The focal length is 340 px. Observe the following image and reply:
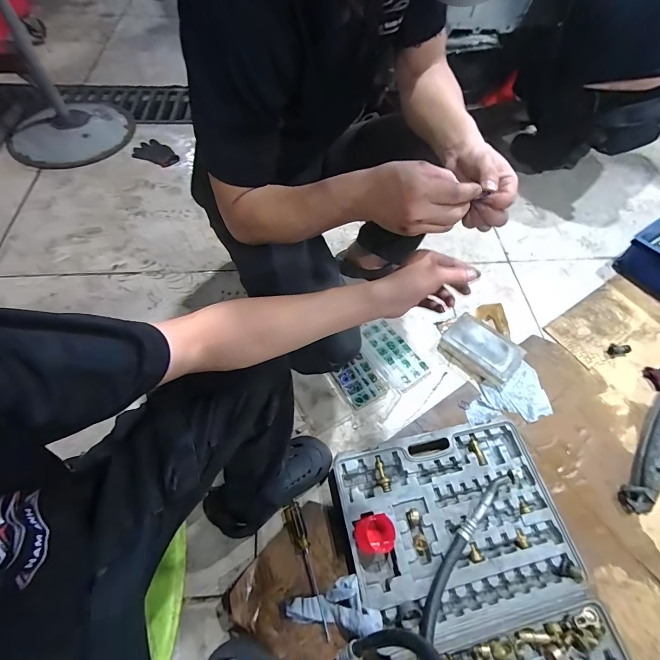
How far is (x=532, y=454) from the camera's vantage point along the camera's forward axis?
2.722 ft

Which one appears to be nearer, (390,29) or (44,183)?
(390,29)

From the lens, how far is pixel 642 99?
1072 millimetres

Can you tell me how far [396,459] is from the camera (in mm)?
786

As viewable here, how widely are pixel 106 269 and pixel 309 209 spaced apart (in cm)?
91.5

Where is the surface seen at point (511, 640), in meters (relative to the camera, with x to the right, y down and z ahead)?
(0.328, 0.562, 0.624)

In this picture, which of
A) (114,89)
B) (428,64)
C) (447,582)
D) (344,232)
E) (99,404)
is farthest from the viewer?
(114,89)

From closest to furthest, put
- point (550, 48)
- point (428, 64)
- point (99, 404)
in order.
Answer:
point (99, 404) → point (428, 64) → point (550, 48)

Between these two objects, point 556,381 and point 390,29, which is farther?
point 556,381

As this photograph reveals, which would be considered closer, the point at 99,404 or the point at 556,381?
the point at 99,404

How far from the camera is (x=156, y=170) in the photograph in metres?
1.34

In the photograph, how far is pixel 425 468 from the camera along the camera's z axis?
77.7 cm

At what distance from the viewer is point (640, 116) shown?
3.585ft

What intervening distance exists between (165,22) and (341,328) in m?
2.52

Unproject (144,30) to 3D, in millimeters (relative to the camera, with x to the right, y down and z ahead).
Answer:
(-1051, -1695, 1955)

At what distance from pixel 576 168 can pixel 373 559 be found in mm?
1683

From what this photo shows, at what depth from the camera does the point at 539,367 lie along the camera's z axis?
0.96 metres

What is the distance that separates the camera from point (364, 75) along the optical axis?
0.58 metres

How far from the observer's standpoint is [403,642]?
1.370ft

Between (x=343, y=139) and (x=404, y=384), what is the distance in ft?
1.94

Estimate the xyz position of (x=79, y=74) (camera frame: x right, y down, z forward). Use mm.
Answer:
(-1458, -1488, 2009)

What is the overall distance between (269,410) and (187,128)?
1.45 metres

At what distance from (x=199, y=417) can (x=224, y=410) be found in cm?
2.9
